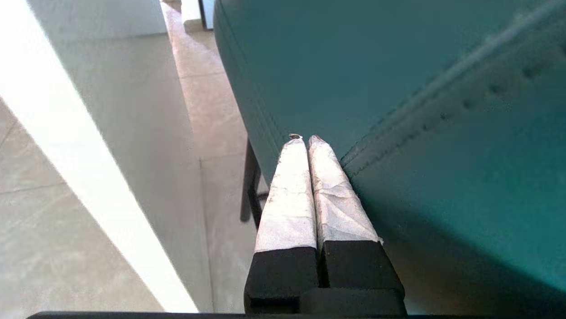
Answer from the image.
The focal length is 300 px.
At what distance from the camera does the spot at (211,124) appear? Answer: Roughly 124.0 centimetres from the viewpoint.
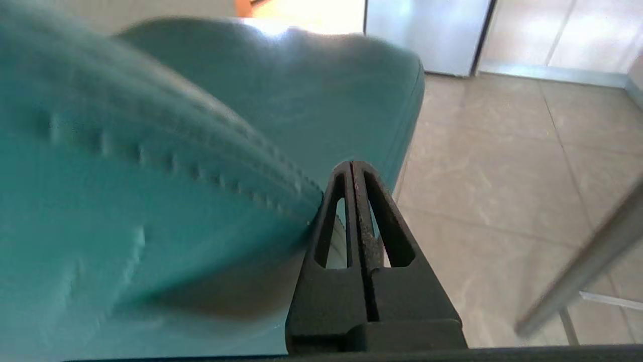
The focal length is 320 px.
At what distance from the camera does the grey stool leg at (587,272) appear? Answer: Roughly 58.3 centimetres from the viewpoint.
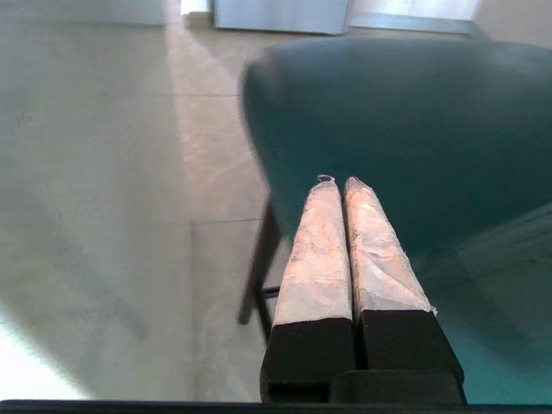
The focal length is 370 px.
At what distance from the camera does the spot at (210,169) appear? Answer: Roughly 117.4 centimetres from the viewpoint.
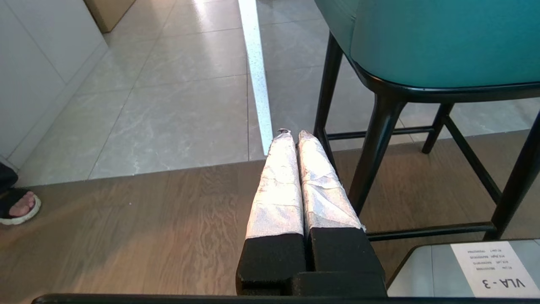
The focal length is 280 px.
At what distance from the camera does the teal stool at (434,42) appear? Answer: Roughly 27.7 centimetres from the viewpoint.
